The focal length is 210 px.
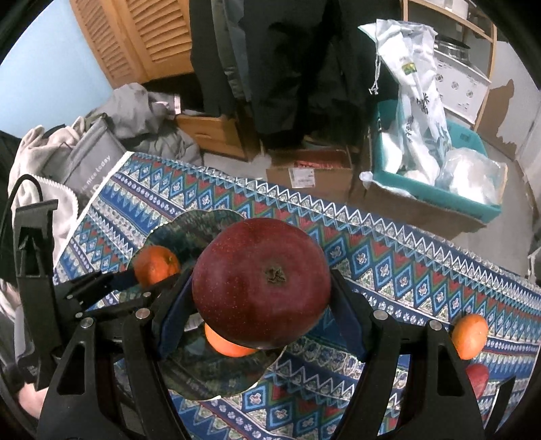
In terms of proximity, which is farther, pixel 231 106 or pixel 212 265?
pixel 231 106

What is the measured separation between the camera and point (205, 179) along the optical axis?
33.8cm

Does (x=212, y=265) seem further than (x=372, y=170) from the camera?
No

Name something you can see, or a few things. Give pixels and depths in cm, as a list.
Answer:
- red apple (261, 282): 7.7 cm

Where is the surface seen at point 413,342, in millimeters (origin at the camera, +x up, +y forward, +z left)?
(-47, 54, -58)

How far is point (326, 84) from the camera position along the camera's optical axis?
15.70 inches

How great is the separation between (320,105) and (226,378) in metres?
0.576

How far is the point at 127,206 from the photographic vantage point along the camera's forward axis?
37.0cm

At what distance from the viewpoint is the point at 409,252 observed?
21.9 centimetres

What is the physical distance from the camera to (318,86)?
1.363 ft

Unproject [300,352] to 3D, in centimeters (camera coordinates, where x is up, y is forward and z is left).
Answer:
(-14.6, 19.2, -4.2)

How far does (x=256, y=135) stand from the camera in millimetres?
793

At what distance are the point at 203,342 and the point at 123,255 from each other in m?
0.223

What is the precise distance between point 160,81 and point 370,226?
38.74 inches

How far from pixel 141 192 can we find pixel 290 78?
1.267 feet

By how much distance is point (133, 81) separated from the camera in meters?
0.646

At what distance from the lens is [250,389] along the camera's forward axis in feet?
0.601

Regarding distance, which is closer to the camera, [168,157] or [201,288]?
[201,288]
